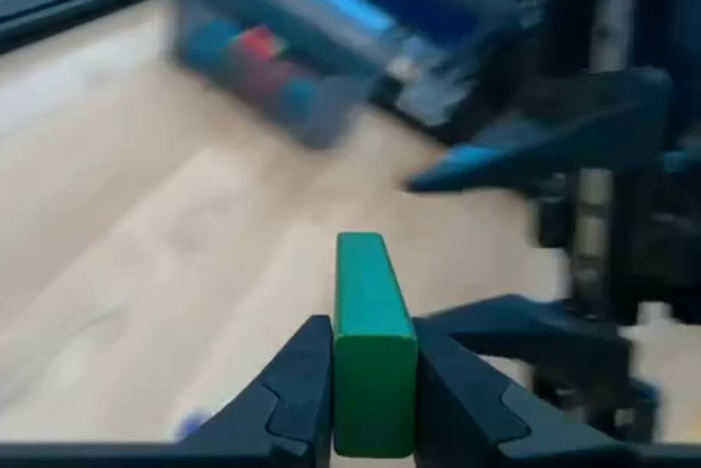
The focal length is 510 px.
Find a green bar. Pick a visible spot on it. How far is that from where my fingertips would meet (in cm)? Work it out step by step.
Where the fingertips would meet: at (363, 348), depth ≈ 11.0 cm
Green bar: at (374, 344), depth ≈ 8.4 cm
Forward = object depth - fingertip depth = 8.4 - 11.0 = -2.6 cm
Right of the fingertips ≈ -0.1 cm
Down from the fingertips ≈ -0.5 cm
Total distance = √(forward² + right² + down²) = √((-2.6)² + (-0.1)² + (-0.5)²) = 2.6 cm
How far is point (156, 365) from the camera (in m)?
0.273
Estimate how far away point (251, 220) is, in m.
0.375
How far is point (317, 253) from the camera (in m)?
0.381
